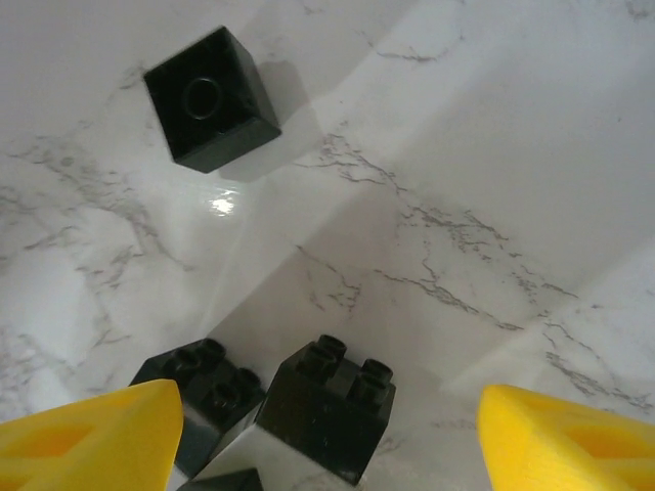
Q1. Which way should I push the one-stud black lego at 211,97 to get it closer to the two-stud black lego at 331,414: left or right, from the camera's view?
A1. right

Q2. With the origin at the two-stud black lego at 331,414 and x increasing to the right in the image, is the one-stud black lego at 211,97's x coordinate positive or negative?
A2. negative

